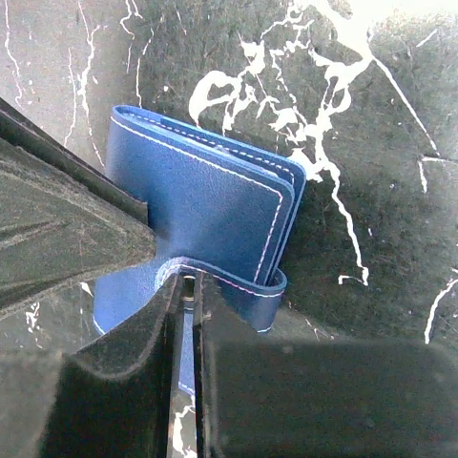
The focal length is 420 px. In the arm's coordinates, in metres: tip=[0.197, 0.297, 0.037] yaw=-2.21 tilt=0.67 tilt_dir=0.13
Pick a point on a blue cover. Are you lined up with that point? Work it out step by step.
Blue cover: pixel (218, 188)
Spot straight below the gripper: (218, 255)
Gap right in the picture ≈ 0.008 m
Gap up in the picture ≈ 0.035 m
Picture right, in the arm's axes = (cos(yaw), sin(yaw)) = (cos(-2.21), sin(-2.21)) = (-0.597, -0.803)
Picture up, in the arm's axes = (-sin(yaw), cos(yaw)) = (0.803, -0.597)
Move = gap right × picture right + gap up × picture up = 0.008 × (-0.597, -0.803) + 0.035 × (0.803, -0.597) = (0.023, -0.027) m
New position = tip + move = (0.197, 0.297) + (0.023, -0.027) = (0.220, 0.270) m
Length of the move = √(0.023² + (-0.027)²) = 0.035 m
Lined up (within 0.02 m)? 0.035 ≥ 0.02, so no
